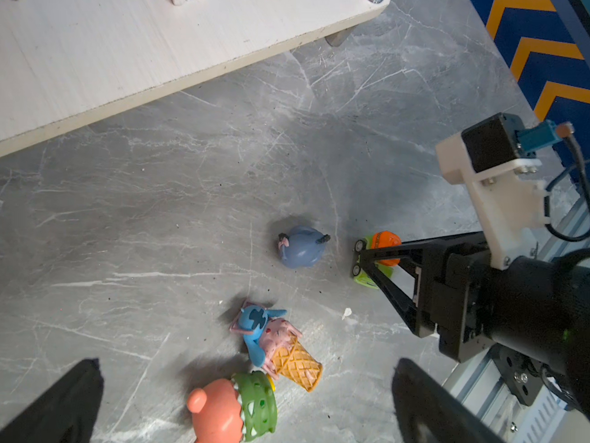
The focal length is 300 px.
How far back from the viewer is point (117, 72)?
0.176 meters

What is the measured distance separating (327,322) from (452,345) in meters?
0.108

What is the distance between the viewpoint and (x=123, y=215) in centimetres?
22.3

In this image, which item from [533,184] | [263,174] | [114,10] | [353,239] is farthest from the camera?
[353,239]

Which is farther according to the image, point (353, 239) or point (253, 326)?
point (353, 239)

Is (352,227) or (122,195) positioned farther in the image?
(352,227)

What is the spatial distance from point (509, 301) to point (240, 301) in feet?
0.607

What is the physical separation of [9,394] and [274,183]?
24.6 centimetres

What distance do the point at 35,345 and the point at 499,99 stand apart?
2.060 feet

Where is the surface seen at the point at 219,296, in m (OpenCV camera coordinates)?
(-0.065, 0.059, 0.253)

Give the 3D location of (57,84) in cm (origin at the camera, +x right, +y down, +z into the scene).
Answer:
(-14.3, -7.7, 15.8)

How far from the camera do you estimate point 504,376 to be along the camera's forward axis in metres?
0.402

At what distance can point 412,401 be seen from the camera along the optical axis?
0.311ft

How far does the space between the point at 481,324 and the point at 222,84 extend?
0.900 ft

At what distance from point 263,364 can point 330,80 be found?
0.932ft

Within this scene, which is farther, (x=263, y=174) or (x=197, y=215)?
(x=263, y=174)

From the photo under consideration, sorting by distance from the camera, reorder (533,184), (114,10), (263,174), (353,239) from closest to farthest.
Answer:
(114,10) → (533,184) → (263,174) → (353,239)

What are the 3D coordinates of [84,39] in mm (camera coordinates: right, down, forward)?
(-134, -108, 169)

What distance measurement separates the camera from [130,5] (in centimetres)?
18.6

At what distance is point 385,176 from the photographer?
0.366 m

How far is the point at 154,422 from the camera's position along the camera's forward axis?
216mm

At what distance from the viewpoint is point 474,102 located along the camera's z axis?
47.3 centimetres

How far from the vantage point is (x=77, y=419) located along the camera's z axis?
7.5cm
